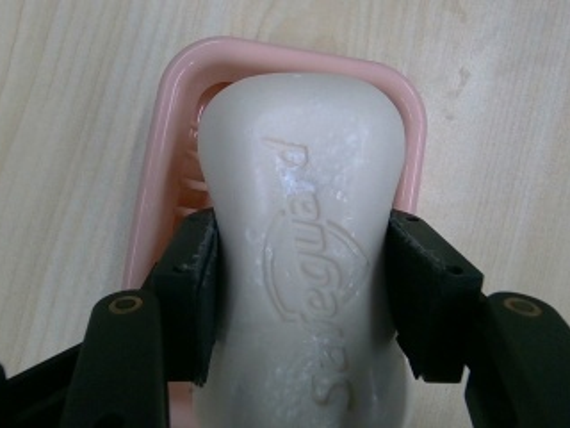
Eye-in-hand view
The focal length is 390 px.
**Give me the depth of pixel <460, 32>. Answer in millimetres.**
157

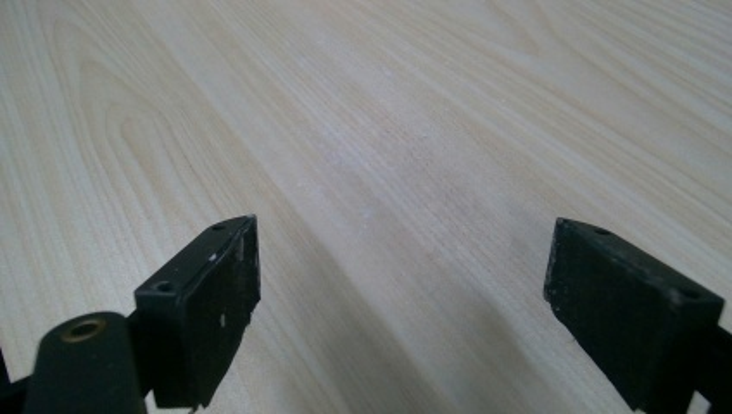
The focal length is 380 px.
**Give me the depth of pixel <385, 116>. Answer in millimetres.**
162

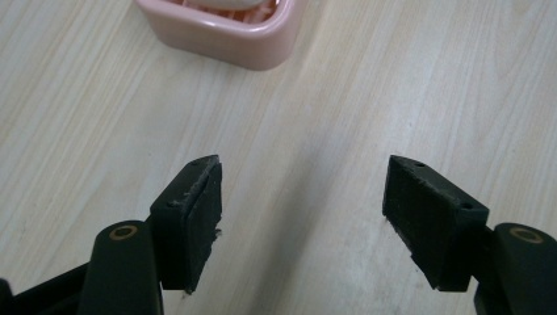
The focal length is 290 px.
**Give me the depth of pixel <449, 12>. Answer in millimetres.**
173

